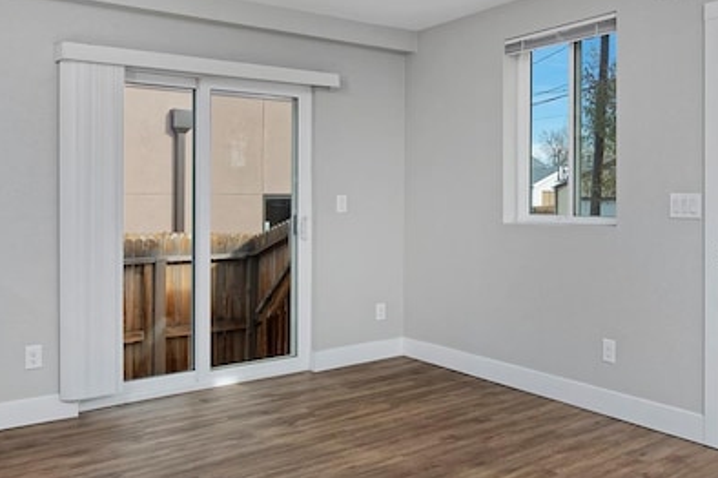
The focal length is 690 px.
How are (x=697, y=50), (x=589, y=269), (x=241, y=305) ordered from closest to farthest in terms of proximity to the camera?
(x=697, y=50) < (x=589, y=269) < (x=241, y=305)

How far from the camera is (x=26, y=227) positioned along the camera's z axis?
4.12 metres

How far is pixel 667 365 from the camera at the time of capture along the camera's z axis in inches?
138

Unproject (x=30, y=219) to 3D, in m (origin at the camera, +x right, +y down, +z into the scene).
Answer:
(-1.82, -0.12, 4.13)

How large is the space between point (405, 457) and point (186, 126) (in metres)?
2.55

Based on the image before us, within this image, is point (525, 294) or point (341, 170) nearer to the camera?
point (525, 294)

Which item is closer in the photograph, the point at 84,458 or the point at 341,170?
the point at 84,458

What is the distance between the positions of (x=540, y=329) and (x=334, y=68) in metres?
2.42

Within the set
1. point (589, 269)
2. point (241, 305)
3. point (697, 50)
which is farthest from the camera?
point (241, 305)

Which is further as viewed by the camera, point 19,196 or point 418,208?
point 418,208

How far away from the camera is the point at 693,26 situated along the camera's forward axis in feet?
10.8

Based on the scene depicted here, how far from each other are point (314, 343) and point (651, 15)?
3.18 metres

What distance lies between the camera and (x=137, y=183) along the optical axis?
4.48 meters

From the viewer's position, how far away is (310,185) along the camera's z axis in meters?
5.05

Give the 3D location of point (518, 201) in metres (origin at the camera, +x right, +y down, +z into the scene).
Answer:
(1.10, -0.26, 4.62)

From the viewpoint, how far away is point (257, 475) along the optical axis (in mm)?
3238

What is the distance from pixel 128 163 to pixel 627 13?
10.2 ft

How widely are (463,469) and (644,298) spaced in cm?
137

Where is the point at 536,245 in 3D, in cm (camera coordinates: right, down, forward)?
(114, 4, 432)

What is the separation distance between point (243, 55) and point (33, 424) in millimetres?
2555

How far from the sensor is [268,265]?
16.4 ft

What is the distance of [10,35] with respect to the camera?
402cm

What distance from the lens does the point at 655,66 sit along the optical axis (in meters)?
3.51
